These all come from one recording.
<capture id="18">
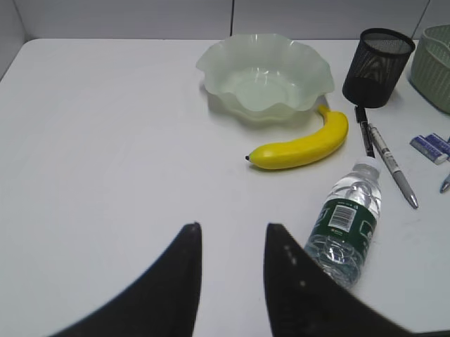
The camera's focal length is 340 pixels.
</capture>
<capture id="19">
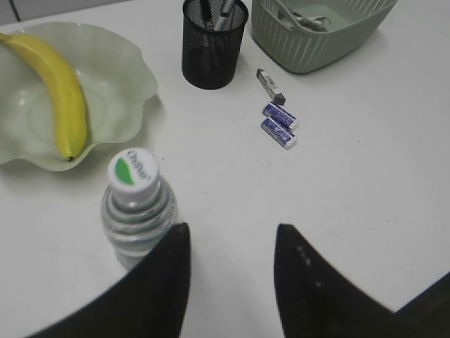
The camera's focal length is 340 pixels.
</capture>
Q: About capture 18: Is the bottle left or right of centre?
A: Right.
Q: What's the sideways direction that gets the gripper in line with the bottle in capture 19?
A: Left.
